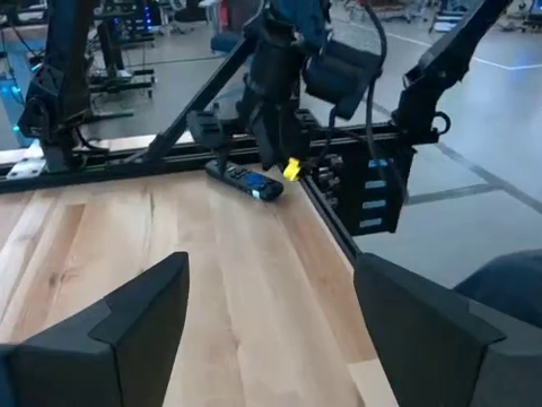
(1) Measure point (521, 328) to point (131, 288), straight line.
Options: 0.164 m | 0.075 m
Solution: 0.075 m
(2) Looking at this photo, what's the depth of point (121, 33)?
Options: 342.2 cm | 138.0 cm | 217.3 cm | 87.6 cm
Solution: 342.2 cm
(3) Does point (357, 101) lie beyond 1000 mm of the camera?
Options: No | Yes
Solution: No
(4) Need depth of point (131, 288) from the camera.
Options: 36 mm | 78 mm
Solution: 78 mm
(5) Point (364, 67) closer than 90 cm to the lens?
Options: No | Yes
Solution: Yes
